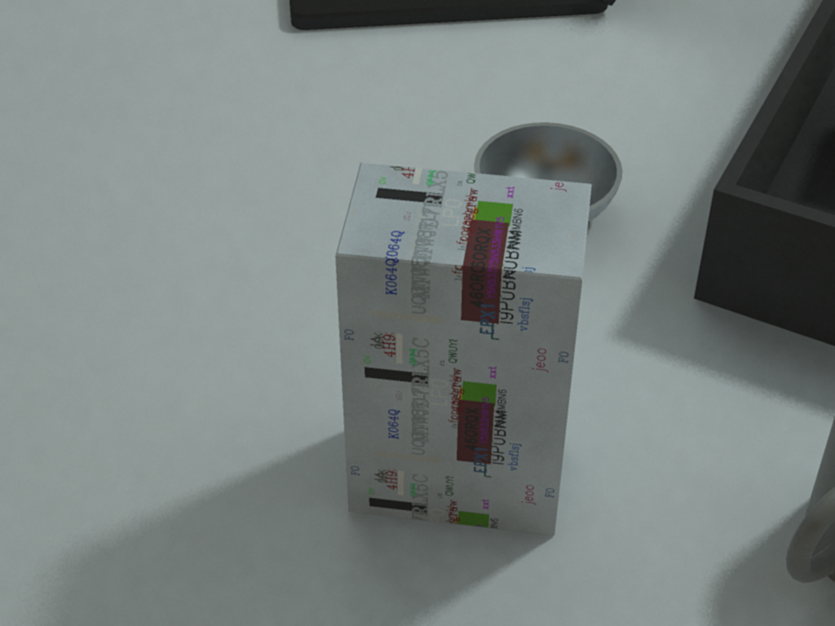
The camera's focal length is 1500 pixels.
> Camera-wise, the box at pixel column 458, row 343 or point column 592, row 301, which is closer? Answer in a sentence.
When the box at pixel column 458, row 343 and point column 592, row 301 are compared by distance to the camera, the closer is the box at pixel column 458, row 343.
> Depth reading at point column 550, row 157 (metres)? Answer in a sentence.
Relative to the camera, point column 550, row 157 sits at a depth of 0.852 m.
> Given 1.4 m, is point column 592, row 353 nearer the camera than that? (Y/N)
Y
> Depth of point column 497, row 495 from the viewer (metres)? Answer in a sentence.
Point column 497, row 495 sits 0.664 m from the camera.
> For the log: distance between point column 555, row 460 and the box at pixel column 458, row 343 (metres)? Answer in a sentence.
The distance of point column 555, row 460 from the box at pixel column 458, row 343 is about 0.078 m.
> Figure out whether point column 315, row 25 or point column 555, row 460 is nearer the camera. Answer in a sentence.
Of the two, point column 555, row 460 and point column 315, row 25, the one nearest the camera is point column 555, row 460.
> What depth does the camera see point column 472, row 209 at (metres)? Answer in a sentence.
Along the camera's viewing axis, point column 472, row 209 is 0.594 m out.
